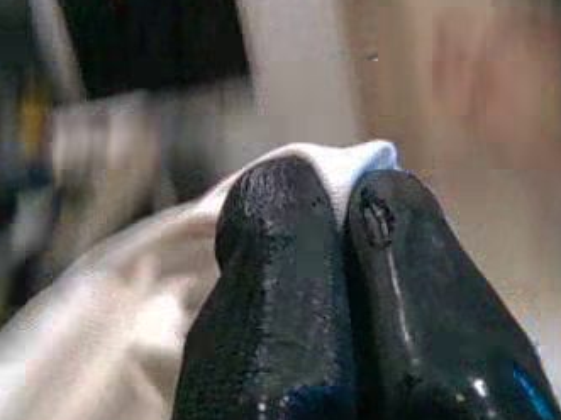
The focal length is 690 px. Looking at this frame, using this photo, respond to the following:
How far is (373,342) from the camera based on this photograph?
65mm

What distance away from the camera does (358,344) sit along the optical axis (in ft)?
0.22

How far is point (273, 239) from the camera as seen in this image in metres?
0.07

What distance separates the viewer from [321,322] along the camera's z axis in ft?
0.21

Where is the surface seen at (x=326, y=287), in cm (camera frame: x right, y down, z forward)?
(0.4, 0.7, 6.8)

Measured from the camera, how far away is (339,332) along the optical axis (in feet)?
0.21

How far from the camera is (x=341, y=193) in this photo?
86 mm

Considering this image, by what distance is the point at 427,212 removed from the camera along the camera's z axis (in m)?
0.08

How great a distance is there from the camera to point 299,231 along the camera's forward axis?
0.247ft

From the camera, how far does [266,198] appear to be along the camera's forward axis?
0.270 feet
